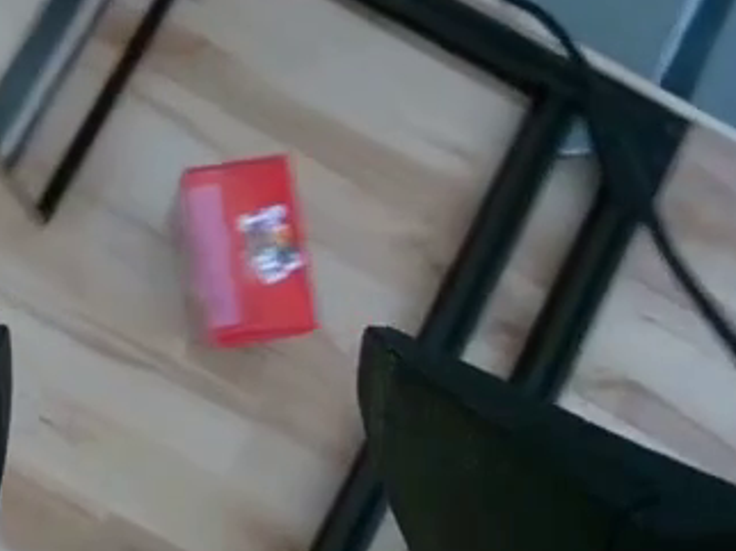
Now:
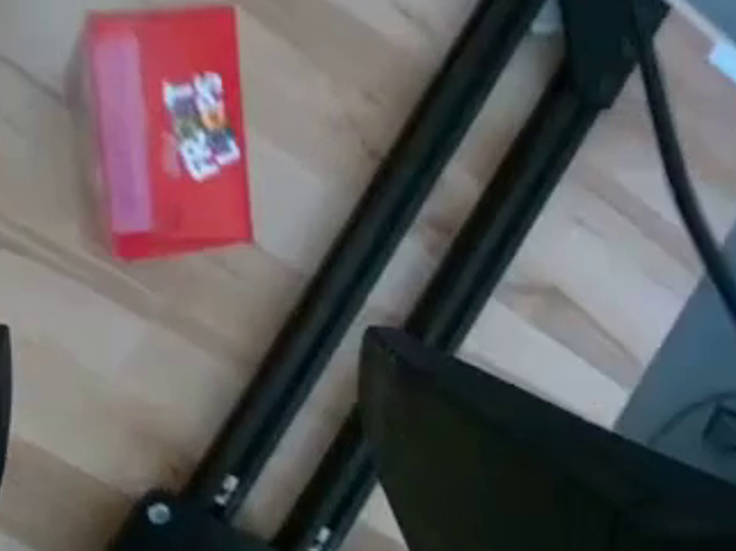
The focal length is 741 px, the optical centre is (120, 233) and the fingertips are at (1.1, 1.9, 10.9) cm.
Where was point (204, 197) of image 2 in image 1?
[276, 296]
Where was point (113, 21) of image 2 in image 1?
[200, 173]
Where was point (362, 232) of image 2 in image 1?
[434, 334]
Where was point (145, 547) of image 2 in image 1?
out of view
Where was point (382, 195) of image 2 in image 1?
[449, 301]
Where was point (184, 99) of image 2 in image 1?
[256, 225]
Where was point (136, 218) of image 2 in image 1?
[224, 316]
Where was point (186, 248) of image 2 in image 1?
[266, 337]
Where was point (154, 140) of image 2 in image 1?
[235, 257]
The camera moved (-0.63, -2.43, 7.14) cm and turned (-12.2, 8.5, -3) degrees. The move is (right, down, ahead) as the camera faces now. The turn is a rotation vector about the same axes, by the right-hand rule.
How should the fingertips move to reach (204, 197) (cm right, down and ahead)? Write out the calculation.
Same point in image 1: (276, 296)
Lens distortion: small
Corrected for the turn = (276, 296) rotated by (12.2, -8.5, 3) degrees = (165, 143)
Shift in y = 143 - 197 = -54 px
Pixels from centre = 143 - 233 = -90 px
Depth = (focal length * move down - pixels from centre * move ahead) / shift = (741 * (-2.43) - (-90) * 7.14) / (-54) = (-1800.63 - (-642.6)) / (-54) = -1158.03 / (-54) = 21.4 cm
Right of the camera = (x - centre x) * depth / focal length = (204 - 120) * 21.4 / 741 = 2.4 cm
Down from the camera = (y - centre y) * depth / focal length = (197 - 233) * 21.4 / 741 = -1.0 cm
Offset = (right, down, depth) - fingertips = (2.4, -1.0, 21.4) - (1.1, 1.9, 10.9) = (1.3, -2.9, 10.5) cm
Between the fingers? no
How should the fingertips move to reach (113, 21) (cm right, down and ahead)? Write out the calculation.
Same point in image 1: (200, 173)
Lens distortion: small, but there's too little parallax to triangulate reliably
Estimated depth ~ 20.7 cm
Right of the camera = (x - centre x) * depth / focal length = (113 - 120) * 20.7 / 741 = -0.2 cm
Down from the camera = (y - centre y) * depth / focal length = (21 - 233) * 20.7 / 741 = -5.9 cm
Offset = (right, down, depth) - fingertips = (-0.2, -5.9, 20.7) - (1.1, 1.9, 10.9) = (-1.3, -7.8, 9.8) cm
Between the fingers? no
